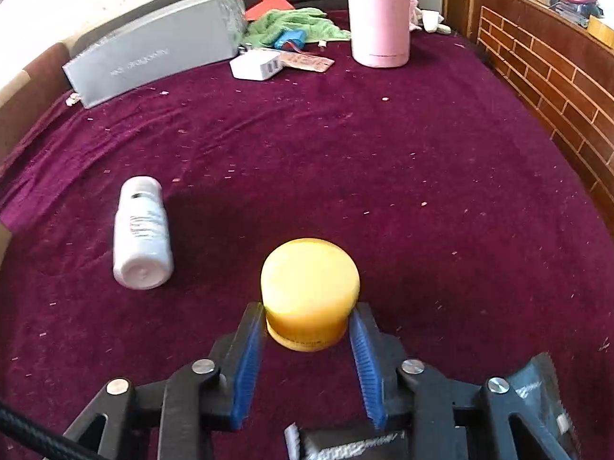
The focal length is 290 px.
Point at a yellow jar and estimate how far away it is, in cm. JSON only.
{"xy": [308, 291], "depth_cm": 11.2}
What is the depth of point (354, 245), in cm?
16.2
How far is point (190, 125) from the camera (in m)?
0.257
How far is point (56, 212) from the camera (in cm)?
22.2
